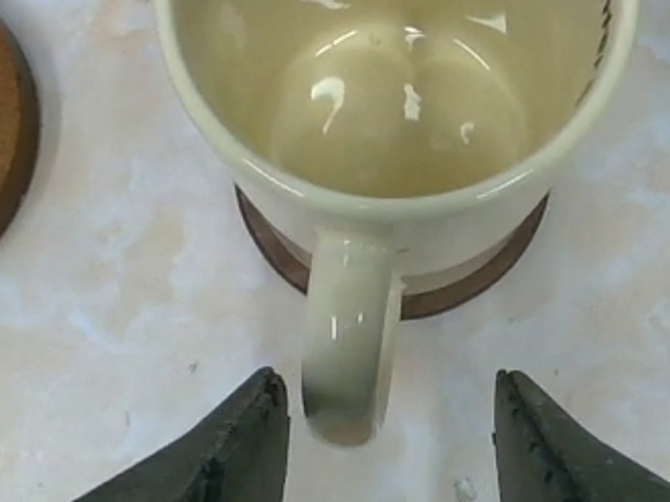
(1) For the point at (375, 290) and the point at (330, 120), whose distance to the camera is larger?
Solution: point at (330, 120)
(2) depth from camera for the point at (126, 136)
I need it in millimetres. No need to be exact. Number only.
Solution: 239
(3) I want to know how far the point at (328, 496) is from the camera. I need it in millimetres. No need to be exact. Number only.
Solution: 214
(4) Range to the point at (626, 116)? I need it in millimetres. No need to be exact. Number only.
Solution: 228
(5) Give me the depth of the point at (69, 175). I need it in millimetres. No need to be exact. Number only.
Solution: 238
